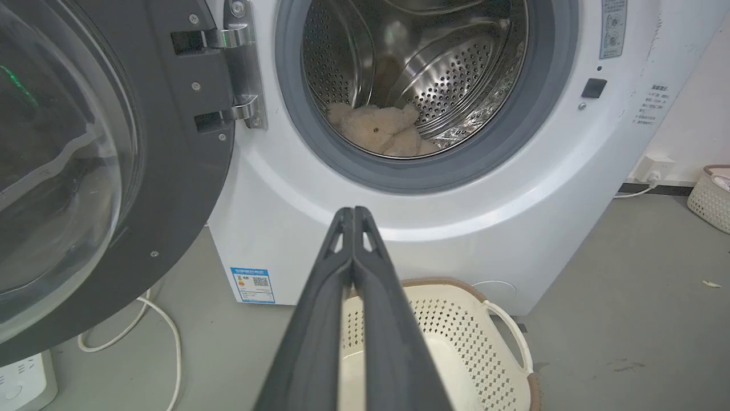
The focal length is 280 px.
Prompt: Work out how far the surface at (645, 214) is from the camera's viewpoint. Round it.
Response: Roughly 91 cm.

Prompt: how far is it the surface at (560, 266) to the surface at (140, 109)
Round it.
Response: The distance is about 63 cm.

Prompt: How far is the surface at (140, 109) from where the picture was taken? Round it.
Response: The surface at (140, 109) sits about 24 cm away.

